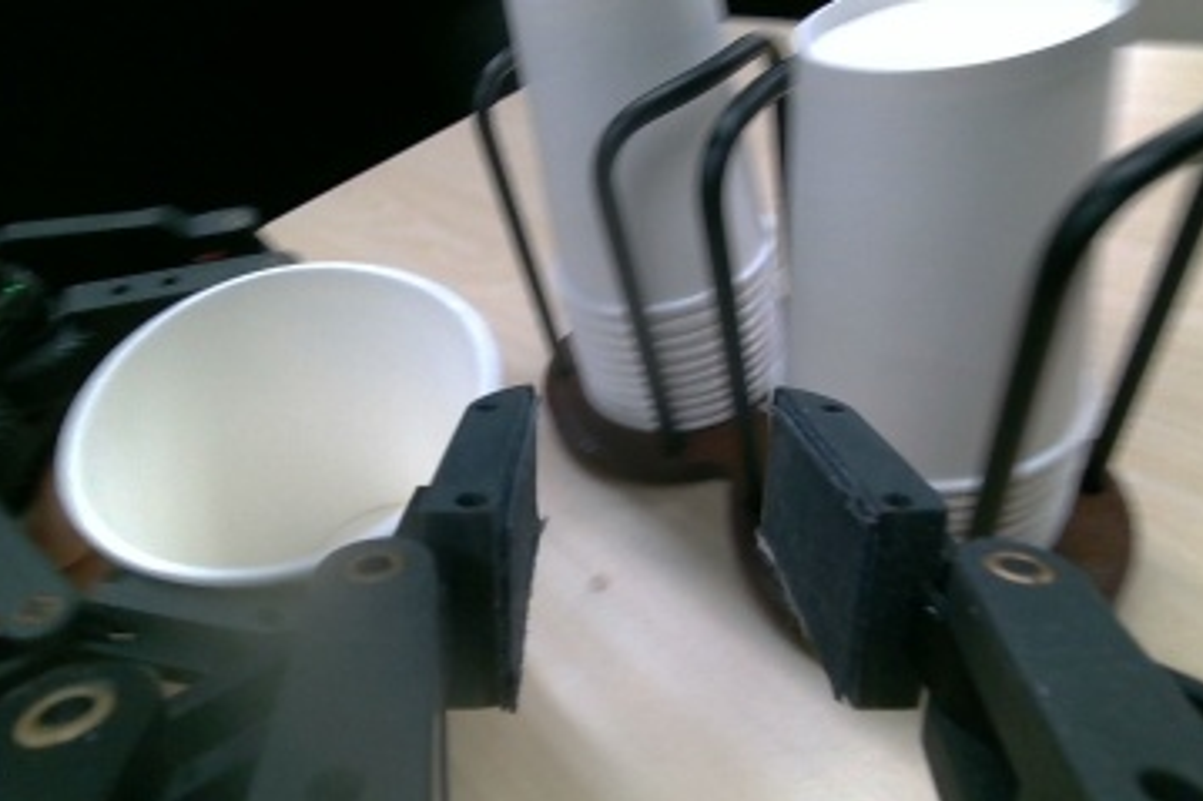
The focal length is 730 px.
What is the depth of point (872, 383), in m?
0.154
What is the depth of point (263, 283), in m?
0.154
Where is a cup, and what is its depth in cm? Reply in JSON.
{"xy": [266, 437], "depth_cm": 16.5}
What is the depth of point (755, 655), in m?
0.200
